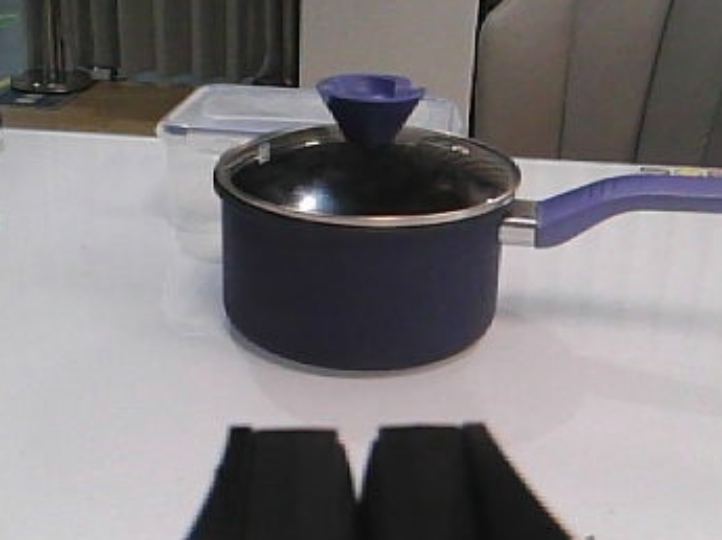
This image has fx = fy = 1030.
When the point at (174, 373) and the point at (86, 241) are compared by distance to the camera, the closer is the point at (174, 373).
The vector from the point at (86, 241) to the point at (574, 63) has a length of 1086 millimeters.
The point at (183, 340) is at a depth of 576 millimeters.
